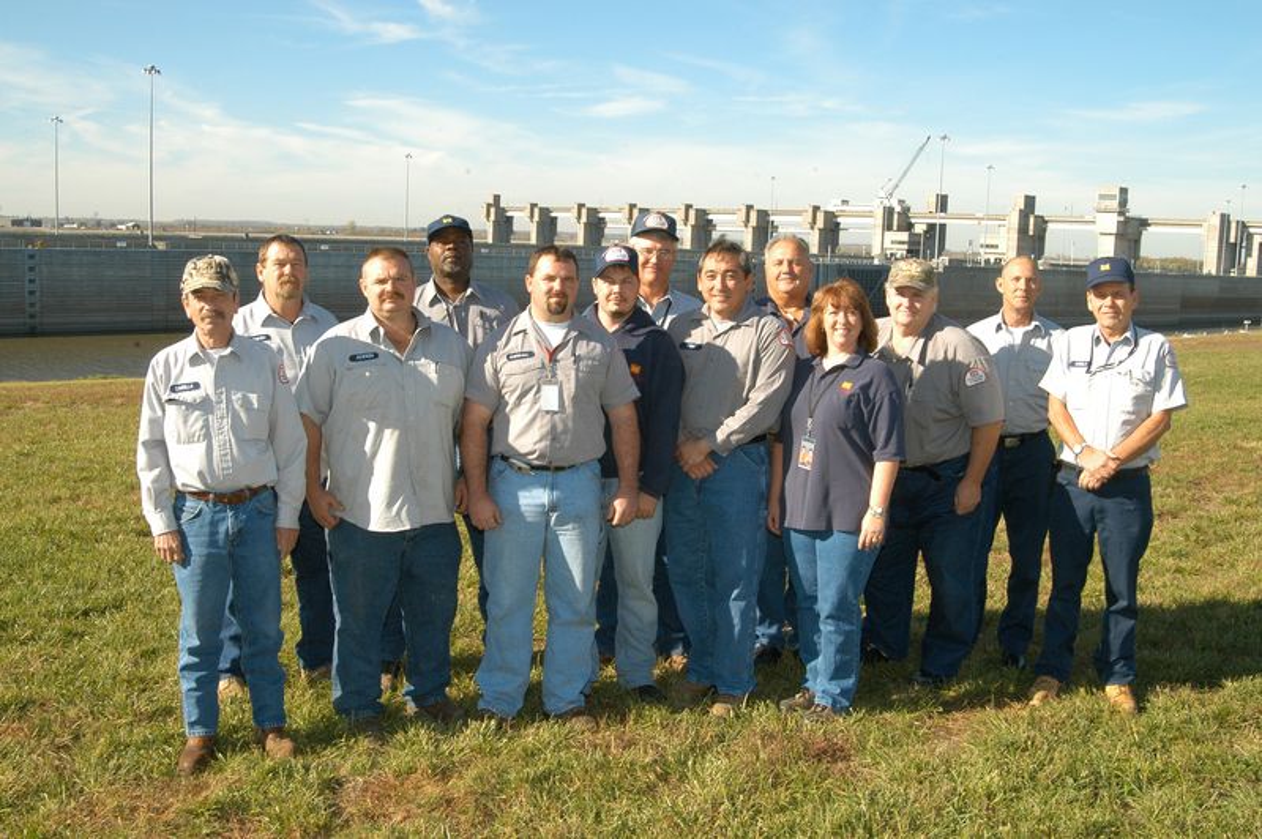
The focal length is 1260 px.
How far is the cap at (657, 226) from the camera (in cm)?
502.0
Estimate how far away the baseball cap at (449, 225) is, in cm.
485.6
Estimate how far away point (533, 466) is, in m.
4.641
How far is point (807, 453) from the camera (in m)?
4.695
